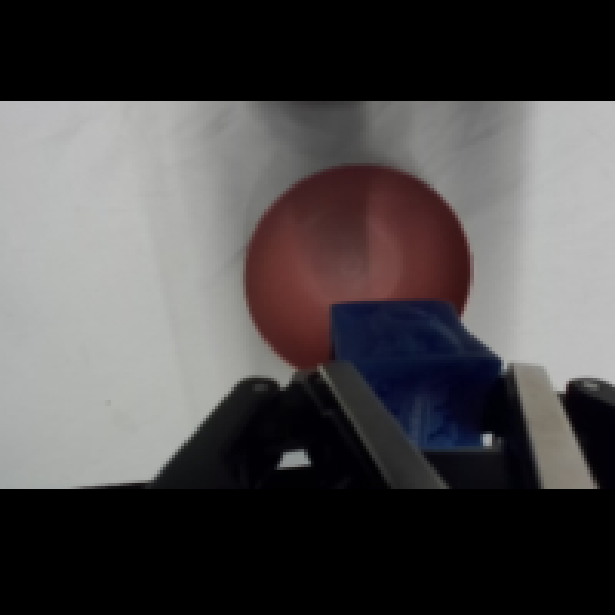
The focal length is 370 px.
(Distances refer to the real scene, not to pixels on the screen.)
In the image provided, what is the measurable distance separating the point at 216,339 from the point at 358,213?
18.0 centimetres

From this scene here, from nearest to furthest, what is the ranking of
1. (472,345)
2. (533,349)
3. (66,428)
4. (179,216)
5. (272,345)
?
(472,345) < (272,345) < (179,216) < (533,349) < (66,428)

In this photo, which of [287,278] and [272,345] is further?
[287,278]

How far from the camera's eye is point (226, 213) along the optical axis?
0.327 meters

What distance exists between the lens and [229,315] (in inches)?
14.05

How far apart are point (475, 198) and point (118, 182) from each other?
307 millimetres

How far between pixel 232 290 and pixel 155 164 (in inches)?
4.90

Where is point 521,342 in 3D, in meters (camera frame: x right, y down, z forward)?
(0.211, 0.035, 0.360)

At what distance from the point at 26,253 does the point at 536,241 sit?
46.0 centimetres

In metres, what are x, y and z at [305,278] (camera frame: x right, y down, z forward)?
(-0.001, -0.027, 0.339)

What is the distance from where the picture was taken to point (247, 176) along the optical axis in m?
0.316

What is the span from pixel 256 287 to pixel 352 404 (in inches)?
8.46

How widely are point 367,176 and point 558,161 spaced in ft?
0.566

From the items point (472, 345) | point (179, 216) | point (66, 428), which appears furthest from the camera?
point (66, 428)

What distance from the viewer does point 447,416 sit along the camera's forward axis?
12.3 centimetres

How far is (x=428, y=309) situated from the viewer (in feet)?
0.493

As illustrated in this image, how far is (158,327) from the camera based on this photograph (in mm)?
362

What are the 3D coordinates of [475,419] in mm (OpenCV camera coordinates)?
(56, 37, 122)

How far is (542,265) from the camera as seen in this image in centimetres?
33.5

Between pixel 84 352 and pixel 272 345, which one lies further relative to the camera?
pixel 84 352

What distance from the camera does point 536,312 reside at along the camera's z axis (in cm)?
34.9

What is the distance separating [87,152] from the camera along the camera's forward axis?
0.314 m

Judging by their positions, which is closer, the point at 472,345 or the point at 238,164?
the point at 472,345
